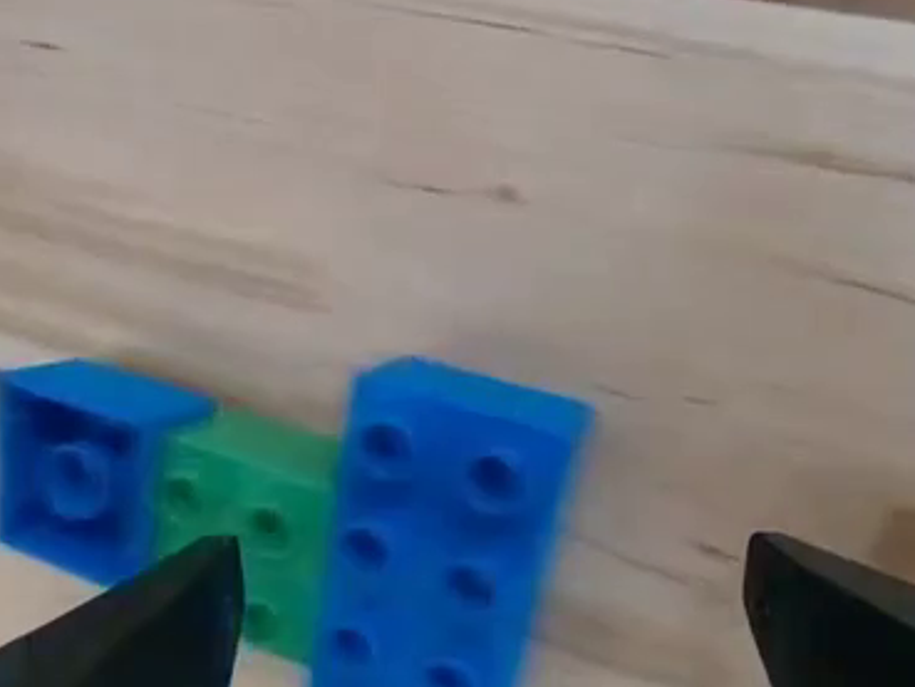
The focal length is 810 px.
Input: Between the claim that the small blue block near [464, 440] is further left than the green cube near [249, 467] and the claim that the green cube near [249, 467] is further left than the small blue block near [464, 440], which is mistaken, the first claim or the second claim?
Output: the first claim
Input: If a divider is placed between the small blue block near [464, 440] and the green cube near [249, 467], on which side of it in the image does the small blue block near [464, 440] end up, left or right?
Output: right
